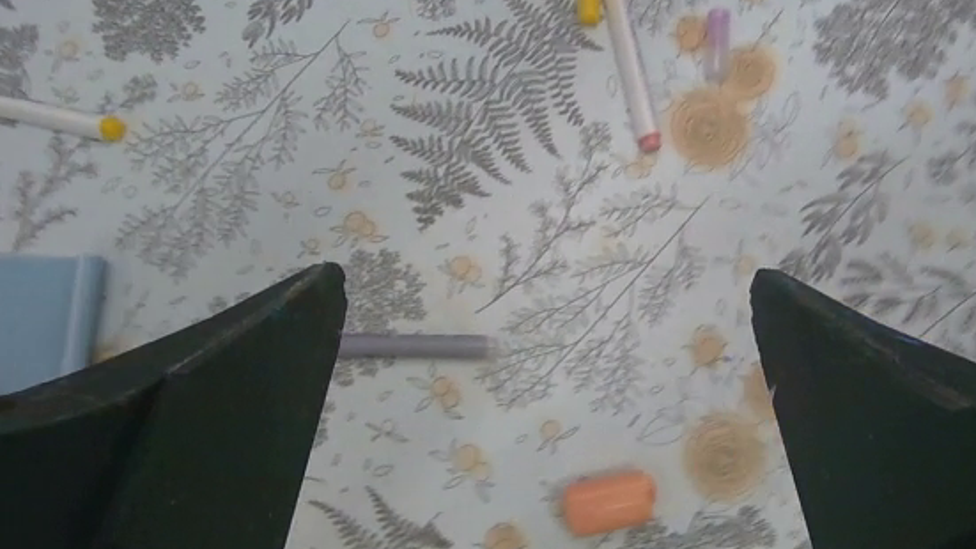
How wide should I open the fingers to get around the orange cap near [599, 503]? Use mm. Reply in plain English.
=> To grasp the orange cap near [599, 503], the gripper must open about 25 millimetres.
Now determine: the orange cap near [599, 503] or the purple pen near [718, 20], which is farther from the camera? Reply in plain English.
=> Between the orange cap near [599, 503] and the purple pen near [718, 20], the object deeper in the scene is the purple pen.
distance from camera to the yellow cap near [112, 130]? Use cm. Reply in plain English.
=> From the viewpoint of this photo, the yellow cap near [112, 130] is 35.9 centimetres away.
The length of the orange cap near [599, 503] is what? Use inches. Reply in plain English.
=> The true length of the orange cap near [599, 503], not its pixel size, is 1.8 inches.
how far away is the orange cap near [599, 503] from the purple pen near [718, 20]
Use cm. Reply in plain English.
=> The Euclidean distance from the purple pen near [718, 20] to the orange cap near [599, 503] measures 26.0 centimetres.
